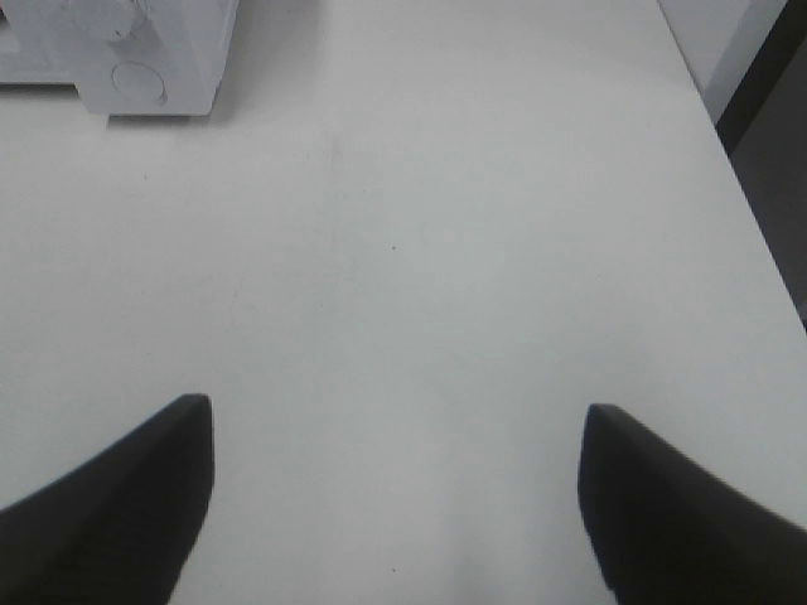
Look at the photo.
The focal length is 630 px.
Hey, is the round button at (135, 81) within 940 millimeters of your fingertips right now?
Yes
